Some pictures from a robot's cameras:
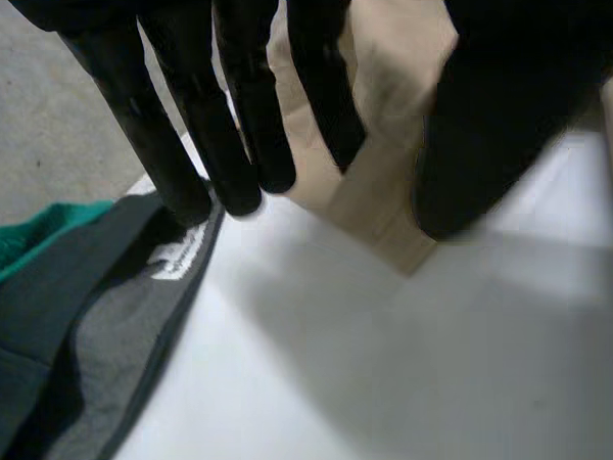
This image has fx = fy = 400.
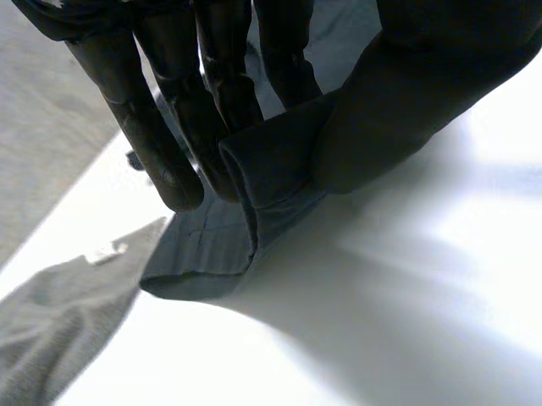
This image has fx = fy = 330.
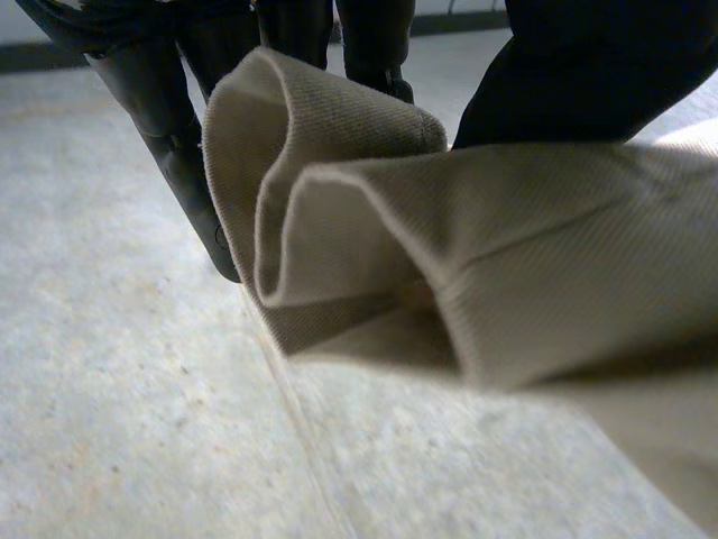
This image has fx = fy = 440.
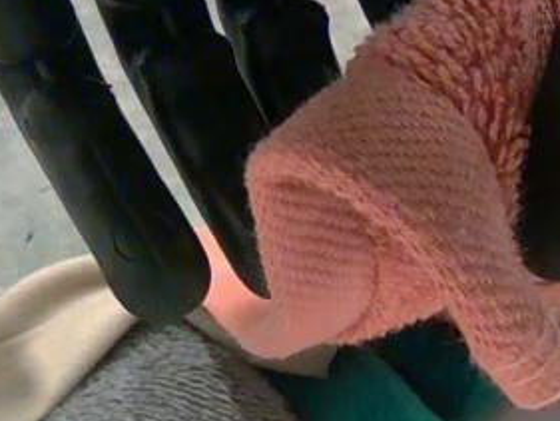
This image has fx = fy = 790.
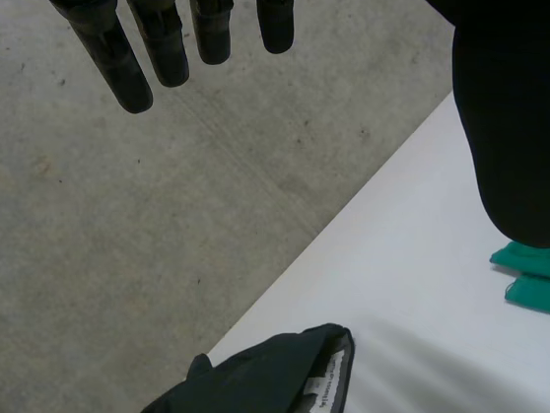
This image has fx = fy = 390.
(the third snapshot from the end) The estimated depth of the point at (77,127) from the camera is 1.021 m.
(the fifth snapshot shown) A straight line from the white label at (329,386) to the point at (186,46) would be 0.591 m long.
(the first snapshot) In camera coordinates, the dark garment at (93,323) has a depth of 0.188 m.
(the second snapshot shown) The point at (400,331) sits 0.168 m from the camera.
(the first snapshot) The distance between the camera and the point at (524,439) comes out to 0.085 m.
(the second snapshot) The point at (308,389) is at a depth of 0.176 m.
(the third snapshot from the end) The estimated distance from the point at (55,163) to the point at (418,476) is 0.976 m.
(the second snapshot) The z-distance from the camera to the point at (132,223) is 0.404 m.
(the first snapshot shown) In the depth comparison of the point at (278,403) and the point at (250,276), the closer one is the point at (278,403).
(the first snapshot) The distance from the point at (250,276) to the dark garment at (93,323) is 0.077 m.
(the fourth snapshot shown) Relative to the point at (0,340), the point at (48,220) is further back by 0.406 m.
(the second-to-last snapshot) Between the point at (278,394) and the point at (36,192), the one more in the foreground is the point at (278,394).
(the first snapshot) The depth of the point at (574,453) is 0.079 m.
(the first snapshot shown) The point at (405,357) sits 0.115 m from the camera.
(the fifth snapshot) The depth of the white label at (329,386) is 0.333 m.
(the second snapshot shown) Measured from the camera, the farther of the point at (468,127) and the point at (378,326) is the point at (468,127).
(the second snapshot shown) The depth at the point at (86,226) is 0.494 m.
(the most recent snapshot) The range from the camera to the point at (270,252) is 0.712 m.
